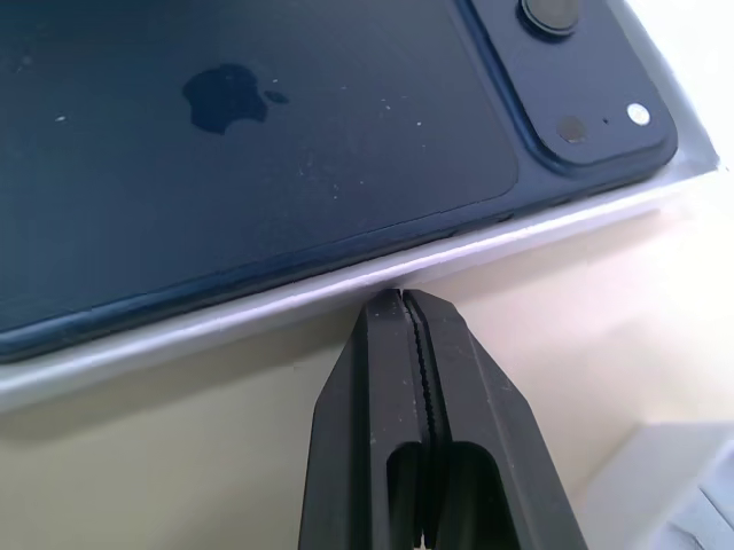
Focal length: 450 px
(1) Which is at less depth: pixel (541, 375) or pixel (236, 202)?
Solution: pixel (236, 202)
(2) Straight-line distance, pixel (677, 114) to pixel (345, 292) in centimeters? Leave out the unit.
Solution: 10.2
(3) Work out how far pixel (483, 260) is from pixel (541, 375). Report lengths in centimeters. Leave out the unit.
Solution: 3.1
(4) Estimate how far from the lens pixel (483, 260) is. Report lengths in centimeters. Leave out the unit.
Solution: 10.7
